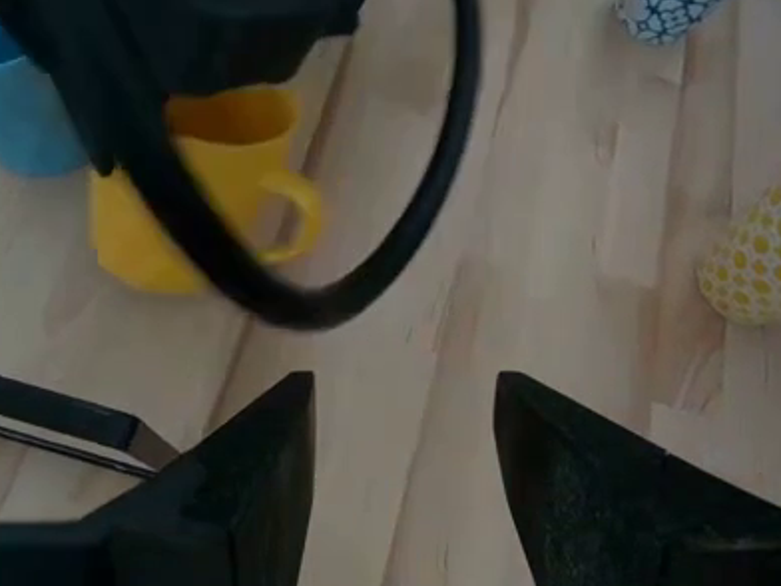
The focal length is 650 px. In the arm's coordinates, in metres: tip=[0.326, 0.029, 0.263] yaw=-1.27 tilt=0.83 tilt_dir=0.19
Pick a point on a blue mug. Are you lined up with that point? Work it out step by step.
Blue mug: pixel (14, 100)
Where the gripper would land if lowered straight down: (322, 559)
Gap right in the picture ≈ -0.156 m
Gap up in the picture ≈ 0.188 m
Picture right, in the arm's axes = (cos(yaw), sin(yaw)) = (cos(-1.27), sin(-1.27)) = (0.296, -0.955)
Picture up, in the arm's axes = (-sin(yaw), cos(yaw)) = (0.955, 0.296)
Move = gap right × picture right + gap up × picture up = -0.156 × (0.296, -0.955) + 0.188 × (0.955, 0.296) = (0.133, 0.205) m
Goal = tip + move = (0.326, 0.029) + (0.133, 0.205) = (0.459, 0.234) m
Distance to move = √(0.133² + 0.205²) = 0.244 m
Lined up (within 0.02 m)? 0.244 ≥ 0.02, so no
